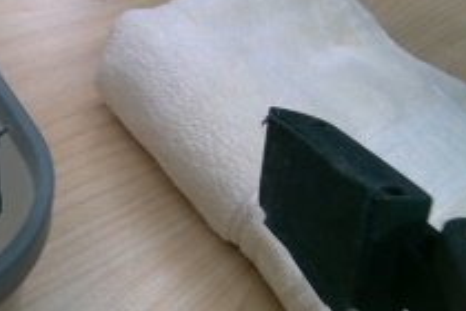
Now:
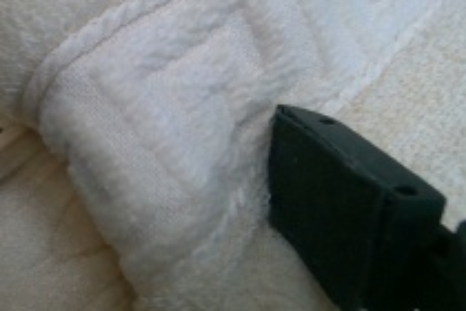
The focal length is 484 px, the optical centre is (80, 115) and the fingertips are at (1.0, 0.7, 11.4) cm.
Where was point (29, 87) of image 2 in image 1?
[236, 218]
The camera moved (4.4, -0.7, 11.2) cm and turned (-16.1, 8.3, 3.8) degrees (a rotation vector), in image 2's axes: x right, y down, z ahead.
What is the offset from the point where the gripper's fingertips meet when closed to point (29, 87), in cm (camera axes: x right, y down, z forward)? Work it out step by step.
Same point in image 1: (236, 218)
Lens distortion: small
With the camera's turn undone = (236, 218) rotated by (16.1, -8.3, -3.8) degrees = (161, 71)
Parallax in x = 161 − 29 = 132 px
Pixels from centre = 161 − 80 = 81 px
Depth = (focal length × move right − pixels from centre × move ahead) / parallax = (484 × 4.4 − 81 × 11.2) / 132 = (2129.6 − 907.2) / 132 = 1222.4 / 132 = 9.3 cm
Right of the camera = (x − centre x) × depth / focal length = (29 − 80) × 9.3 / 484 = -1.0 cm
Down from the camera = (y − centre y) × depth / focal length = (87 − 115) × 9.3 / 484 = -0.5 cm
Offset = (right, down, depth) − fingertips = (-1.0, -0.5, 9.3) − (1.0, 0.7, 11.4) = (-2.0, -1.2, -2.1) cm
Between the fingers? no
